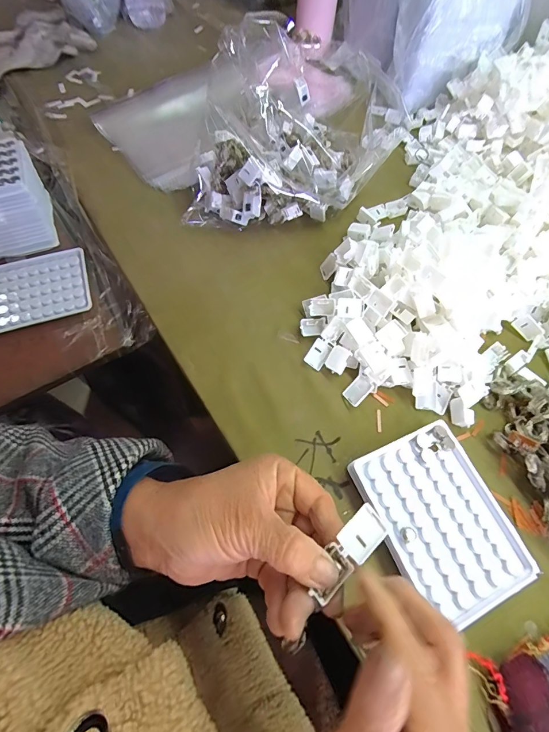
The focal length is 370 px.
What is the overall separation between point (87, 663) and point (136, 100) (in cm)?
61.3

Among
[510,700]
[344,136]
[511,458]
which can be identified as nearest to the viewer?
[510,700]

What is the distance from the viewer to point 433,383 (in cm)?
34.4

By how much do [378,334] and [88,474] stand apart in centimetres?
26.7

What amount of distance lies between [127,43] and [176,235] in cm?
49.4

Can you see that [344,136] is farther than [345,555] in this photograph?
Yes

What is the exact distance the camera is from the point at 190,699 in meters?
0.22

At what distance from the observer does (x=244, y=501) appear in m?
0.22

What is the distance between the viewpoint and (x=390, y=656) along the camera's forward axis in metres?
0.16

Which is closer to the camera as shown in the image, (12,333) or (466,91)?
(12,333)

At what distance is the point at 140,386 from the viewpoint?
103.4 centimetres

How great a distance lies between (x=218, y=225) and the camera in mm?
433

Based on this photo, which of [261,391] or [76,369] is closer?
[261,391]

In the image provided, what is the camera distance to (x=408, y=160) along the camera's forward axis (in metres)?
0.48

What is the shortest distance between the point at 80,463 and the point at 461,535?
0.29 meters

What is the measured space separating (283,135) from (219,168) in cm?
11.0

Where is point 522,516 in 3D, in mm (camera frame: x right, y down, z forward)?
(214, 127, 319)

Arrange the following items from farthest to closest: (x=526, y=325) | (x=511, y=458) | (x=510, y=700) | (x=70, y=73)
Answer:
(x=70, y=73), (x=526, y=325), (x=511, y=458), (x=510, y=700)

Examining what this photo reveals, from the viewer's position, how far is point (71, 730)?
0.18m

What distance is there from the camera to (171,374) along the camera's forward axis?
1025 mm

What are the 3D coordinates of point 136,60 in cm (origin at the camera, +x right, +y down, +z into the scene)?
(-25.1, -56.0, 62.7)

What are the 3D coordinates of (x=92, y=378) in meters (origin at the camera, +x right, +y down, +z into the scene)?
(-0.472, 0.024, 0.984)

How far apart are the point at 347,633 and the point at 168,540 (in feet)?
0.36
